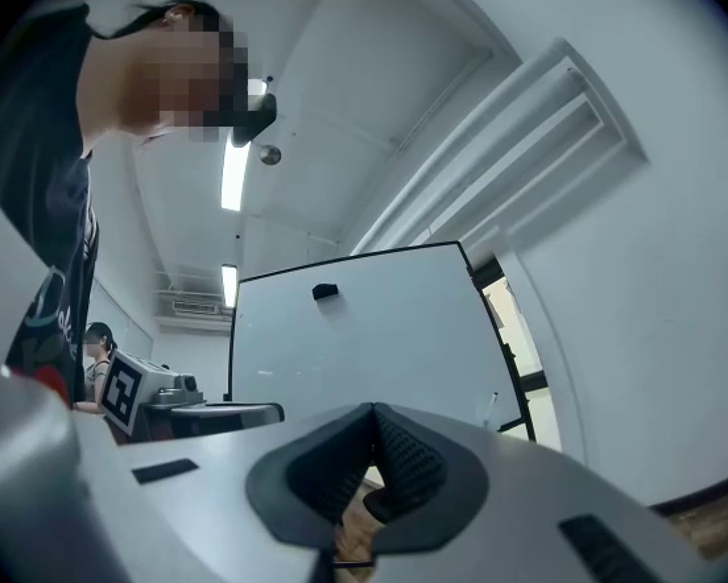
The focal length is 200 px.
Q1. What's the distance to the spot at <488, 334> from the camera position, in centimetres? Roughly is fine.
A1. Around 76 cm.

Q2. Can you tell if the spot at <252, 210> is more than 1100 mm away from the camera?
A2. Yes.

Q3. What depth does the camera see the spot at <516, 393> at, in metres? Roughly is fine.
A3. Around 0.62 m.

